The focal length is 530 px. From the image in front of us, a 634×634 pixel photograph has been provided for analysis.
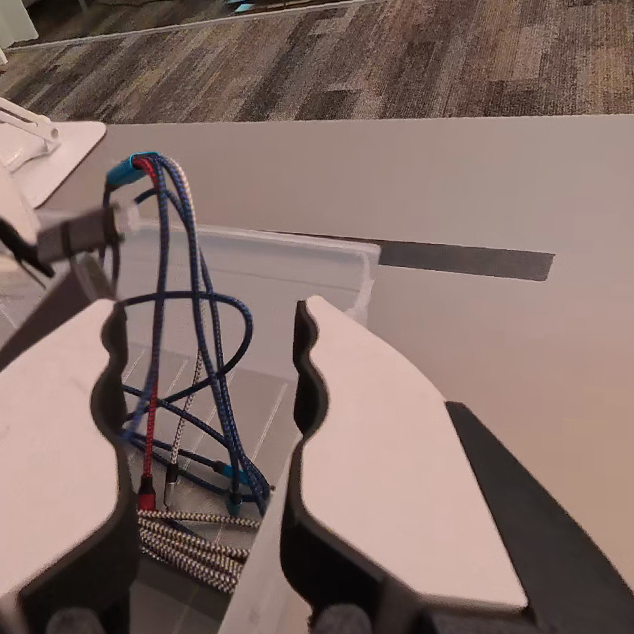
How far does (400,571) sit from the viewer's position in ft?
0.222

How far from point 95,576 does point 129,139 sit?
0.552 m

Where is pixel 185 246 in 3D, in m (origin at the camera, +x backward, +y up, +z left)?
(-0.262, 0.035, 0.070)

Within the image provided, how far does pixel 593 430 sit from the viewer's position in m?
0.278

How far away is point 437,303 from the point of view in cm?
34.0

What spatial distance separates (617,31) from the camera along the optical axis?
1.978 meters

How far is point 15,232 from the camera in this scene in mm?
214

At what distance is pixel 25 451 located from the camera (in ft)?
0.246

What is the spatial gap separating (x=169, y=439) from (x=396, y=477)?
0.236 meters

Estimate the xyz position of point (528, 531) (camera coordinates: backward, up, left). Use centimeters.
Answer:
(-7.7, -2.9, -2.7)

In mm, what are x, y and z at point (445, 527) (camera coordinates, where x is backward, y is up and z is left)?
(-75, -29, -16)

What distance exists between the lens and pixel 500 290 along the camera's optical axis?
0.343 meters

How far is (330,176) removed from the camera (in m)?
0.442

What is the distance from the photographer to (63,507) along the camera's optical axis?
0.067m
